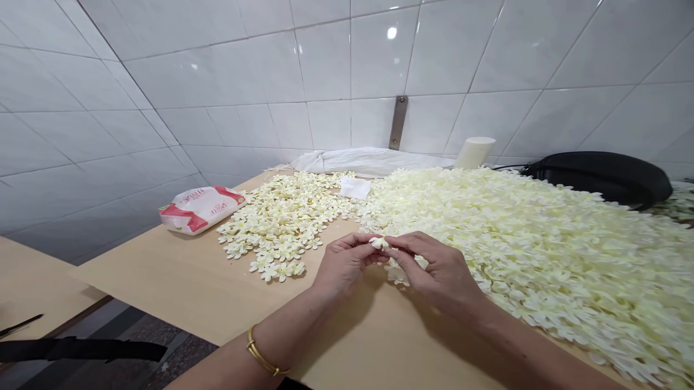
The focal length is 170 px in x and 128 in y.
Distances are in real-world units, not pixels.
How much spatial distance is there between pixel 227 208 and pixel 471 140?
0.624 m

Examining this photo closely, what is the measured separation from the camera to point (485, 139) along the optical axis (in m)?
0.417

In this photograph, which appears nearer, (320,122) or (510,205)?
(510,205)

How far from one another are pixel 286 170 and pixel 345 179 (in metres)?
0.311

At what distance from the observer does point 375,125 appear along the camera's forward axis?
0.533m

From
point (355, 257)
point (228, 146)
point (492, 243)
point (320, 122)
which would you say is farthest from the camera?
point (228, 146)

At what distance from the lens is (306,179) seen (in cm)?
54.1

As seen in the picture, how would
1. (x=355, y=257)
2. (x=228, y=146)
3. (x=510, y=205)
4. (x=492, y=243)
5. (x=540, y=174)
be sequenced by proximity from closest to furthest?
(x=355, y=257)
(x=492, y=243)
(x=510, y=205)
(x=540, y=174)
(x=228, y=146)

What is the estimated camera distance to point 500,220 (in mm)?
273

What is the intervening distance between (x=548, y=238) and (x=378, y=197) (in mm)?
285

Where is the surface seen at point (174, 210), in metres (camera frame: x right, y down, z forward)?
(-0.334, 0.038, 0.340)

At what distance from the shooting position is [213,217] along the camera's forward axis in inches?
14.61

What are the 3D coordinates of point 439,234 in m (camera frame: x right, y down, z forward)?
(0.159, 0.083, 0.276)

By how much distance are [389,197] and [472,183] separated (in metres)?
0.171

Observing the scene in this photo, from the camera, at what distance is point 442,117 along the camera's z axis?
0.471m

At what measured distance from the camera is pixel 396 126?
0.517 m

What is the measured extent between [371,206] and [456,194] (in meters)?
0.173

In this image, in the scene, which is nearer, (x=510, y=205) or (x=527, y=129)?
(x=510, y=205)

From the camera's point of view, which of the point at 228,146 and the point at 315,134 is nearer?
the point at 315,134

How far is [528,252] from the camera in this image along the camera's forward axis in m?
0.232

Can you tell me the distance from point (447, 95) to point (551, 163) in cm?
33.6

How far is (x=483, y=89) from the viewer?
407 millimetres

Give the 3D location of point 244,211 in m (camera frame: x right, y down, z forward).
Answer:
(-0.230, 0.050, 0.403)
